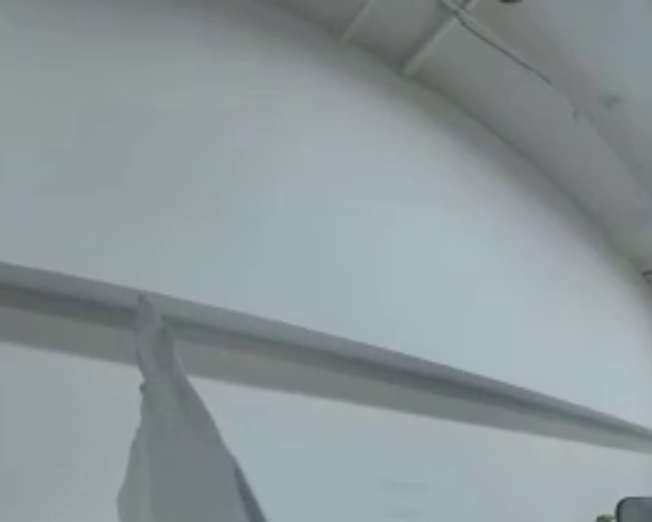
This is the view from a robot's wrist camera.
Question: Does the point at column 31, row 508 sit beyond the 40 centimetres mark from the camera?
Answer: yes

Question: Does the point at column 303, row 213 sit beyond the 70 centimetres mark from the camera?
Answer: yes

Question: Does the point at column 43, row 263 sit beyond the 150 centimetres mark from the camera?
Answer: no

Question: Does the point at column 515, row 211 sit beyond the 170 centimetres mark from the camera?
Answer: yes

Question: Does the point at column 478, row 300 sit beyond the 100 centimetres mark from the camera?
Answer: yes

